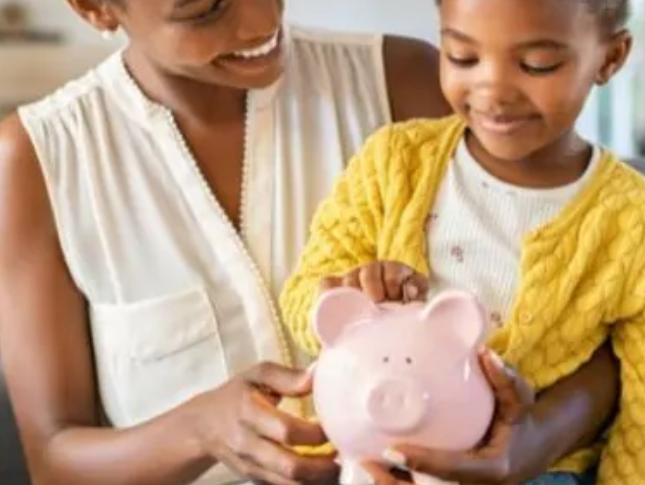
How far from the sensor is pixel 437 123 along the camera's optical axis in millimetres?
1504

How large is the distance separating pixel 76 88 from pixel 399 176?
0.38 metres

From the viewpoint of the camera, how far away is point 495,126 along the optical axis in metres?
1.38

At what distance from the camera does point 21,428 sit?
1633 mm

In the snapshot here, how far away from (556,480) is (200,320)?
372 mm

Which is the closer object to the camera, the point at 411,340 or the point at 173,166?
the point at 411,340

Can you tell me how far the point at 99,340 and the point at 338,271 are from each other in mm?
304

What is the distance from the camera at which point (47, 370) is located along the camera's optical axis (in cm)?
160

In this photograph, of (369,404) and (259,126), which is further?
(259,126)

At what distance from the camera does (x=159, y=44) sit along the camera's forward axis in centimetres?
154

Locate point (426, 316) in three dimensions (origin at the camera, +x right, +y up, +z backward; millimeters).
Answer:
(70, -49, -1213)

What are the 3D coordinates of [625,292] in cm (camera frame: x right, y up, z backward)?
(23, -4, -138)

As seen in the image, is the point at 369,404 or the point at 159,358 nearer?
the point at 369,404

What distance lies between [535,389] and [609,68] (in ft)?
0.90

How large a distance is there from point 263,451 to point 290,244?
35 cm

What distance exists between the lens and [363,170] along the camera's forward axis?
1476 mm

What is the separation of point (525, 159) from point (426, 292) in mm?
159

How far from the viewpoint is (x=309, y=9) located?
8.17 m

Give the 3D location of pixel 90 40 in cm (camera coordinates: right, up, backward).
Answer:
(-104, 90, -803)

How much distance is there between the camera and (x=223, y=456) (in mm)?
1389

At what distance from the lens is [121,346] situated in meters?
1.60
